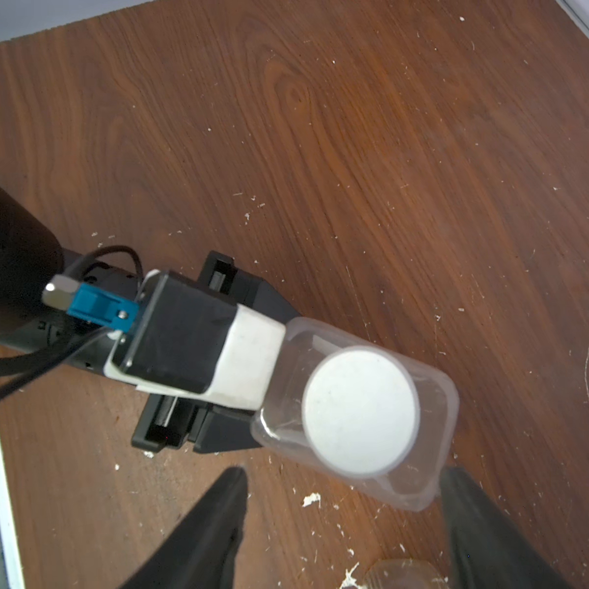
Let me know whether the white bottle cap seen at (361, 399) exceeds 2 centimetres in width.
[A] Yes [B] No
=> [A]
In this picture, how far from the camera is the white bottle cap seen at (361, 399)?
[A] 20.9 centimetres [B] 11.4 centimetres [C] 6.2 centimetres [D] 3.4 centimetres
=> [B]
